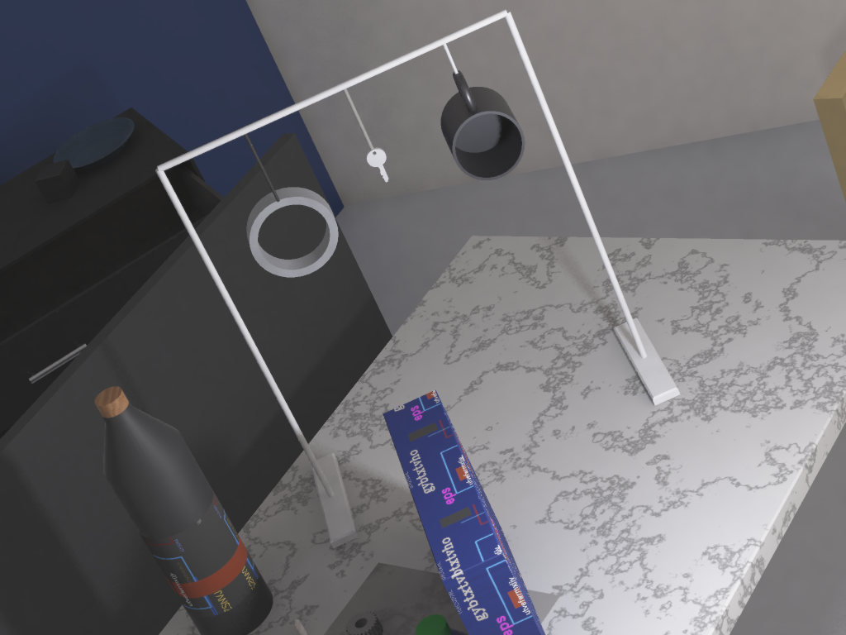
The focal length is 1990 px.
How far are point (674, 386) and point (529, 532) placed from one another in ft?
0.775

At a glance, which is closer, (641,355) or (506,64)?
(641,355)

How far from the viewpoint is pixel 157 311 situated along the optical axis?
2476 mm

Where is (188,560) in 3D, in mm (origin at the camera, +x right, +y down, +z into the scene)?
(-242, 250, 2051)

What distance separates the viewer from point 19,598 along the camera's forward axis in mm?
2314

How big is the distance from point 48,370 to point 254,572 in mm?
1203

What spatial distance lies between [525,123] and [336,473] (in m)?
2.277

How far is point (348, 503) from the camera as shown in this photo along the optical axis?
2218mm

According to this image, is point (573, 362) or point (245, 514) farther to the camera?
point (245, 514)

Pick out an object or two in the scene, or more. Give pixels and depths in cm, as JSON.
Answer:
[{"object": "box", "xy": [460, 522], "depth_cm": 180.7}, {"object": "mug", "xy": [482, 131], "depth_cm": 208.9}]

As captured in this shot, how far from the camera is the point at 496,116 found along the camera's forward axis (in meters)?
2.084

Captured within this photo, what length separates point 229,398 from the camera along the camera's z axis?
2585mm

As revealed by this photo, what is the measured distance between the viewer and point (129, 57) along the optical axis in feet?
13.573

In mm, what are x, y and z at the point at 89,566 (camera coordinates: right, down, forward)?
(-403, 301, 2400)

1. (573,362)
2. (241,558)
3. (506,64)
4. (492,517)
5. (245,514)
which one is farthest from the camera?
(506,64)

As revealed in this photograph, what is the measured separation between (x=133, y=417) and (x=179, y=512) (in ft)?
0.361

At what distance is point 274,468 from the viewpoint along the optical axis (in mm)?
2660

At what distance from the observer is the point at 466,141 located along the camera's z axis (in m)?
2.091
